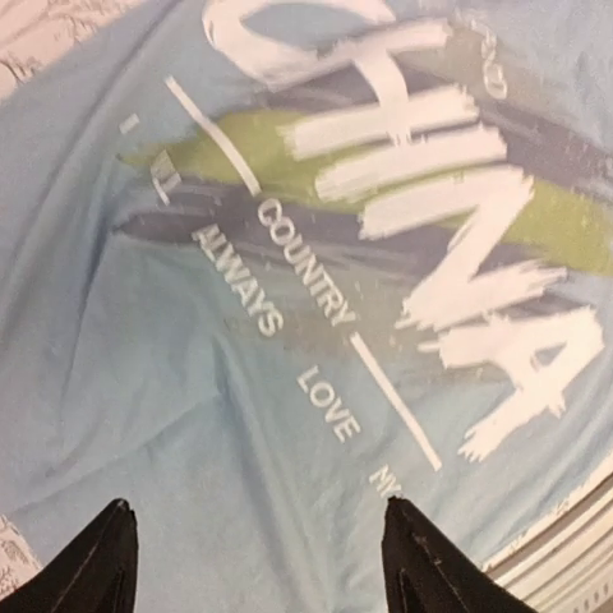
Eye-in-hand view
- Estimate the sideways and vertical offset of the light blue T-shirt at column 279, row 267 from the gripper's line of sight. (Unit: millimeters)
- Right 9 millimetres; up 10 millimetres
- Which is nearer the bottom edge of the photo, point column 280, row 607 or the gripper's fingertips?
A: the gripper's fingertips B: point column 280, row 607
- B
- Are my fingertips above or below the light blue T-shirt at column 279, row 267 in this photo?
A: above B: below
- B
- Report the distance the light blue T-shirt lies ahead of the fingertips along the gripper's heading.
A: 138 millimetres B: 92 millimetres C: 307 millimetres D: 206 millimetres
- A
